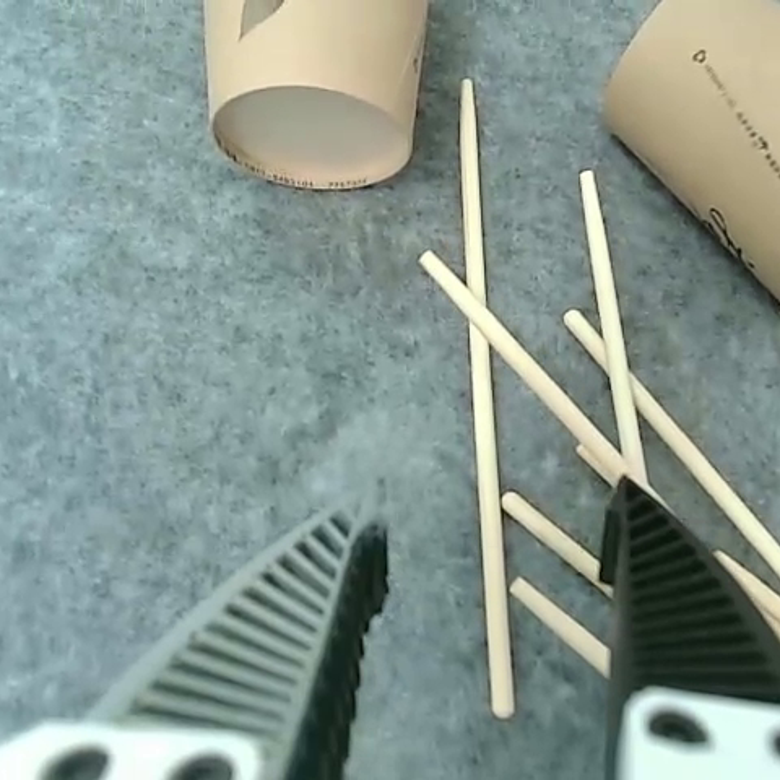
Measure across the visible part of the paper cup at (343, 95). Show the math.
Actual size ~ 5.3 cm
Edge pixels: (208, 95), (418, 95)
Size in pixels = 418 - 208 = 210 px
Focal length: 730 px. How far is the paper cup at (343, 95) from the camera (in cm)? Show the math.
Distance = focal length * actual size / size in pixels = 730 * 5.3 / 210 = 18.4 cm
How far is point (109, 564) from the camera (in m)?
0.182
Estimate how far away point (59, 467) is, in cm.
18.7
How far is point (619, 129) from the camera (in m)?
0.229
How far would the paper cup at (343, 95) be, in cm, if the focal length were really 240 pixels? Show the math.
Distance = focal length * actual size / size in pixels = 240 * 5.3 / 210 = 6.1 cm
